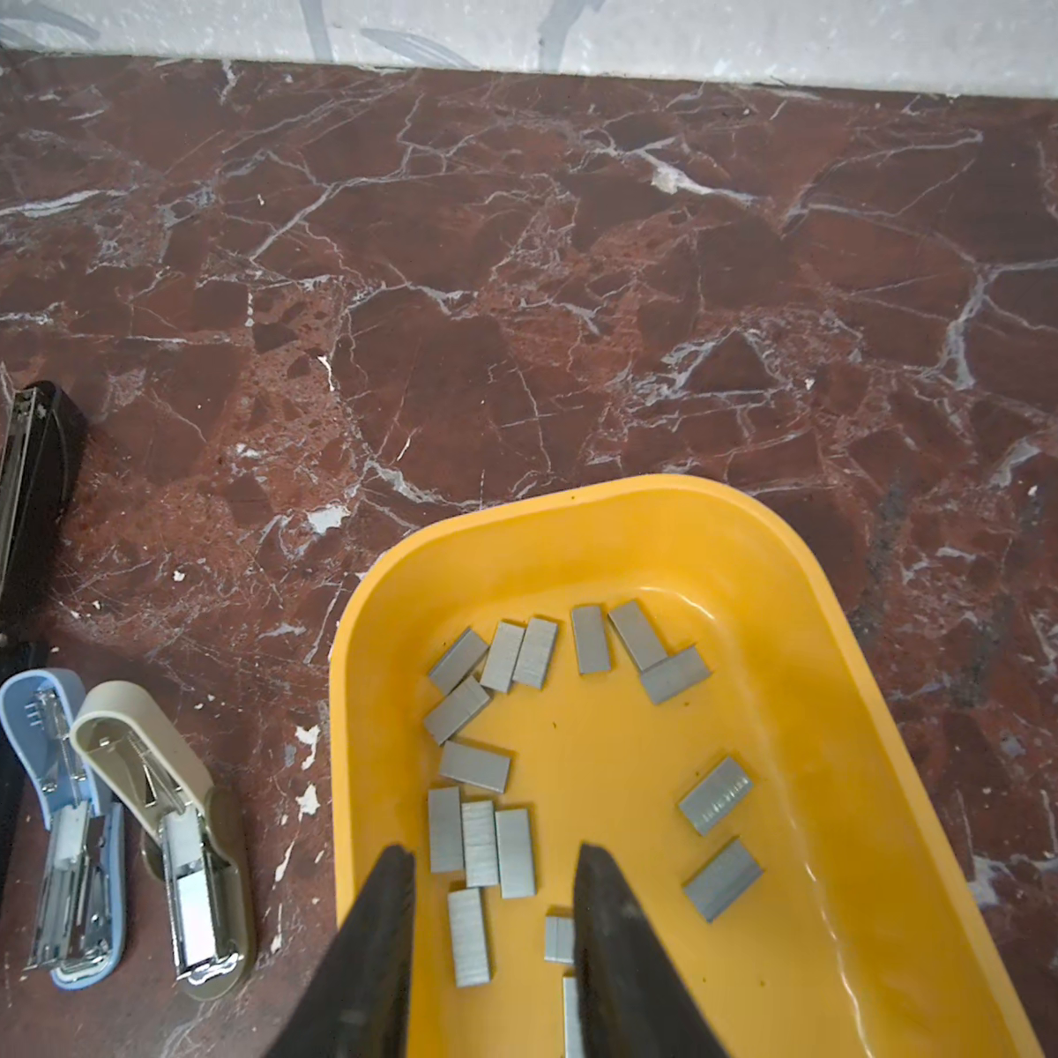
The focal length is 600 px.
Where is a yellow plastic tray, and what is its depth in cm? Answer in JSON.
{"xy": [846, 960], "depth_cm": 19.6}
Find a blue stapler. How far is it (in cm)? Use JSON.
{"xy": [82, 894], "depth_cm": 22.5}
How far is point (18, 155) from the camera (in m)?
0.49
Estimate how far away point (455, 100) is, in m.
0.45
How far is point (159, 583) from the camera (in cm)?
29.7
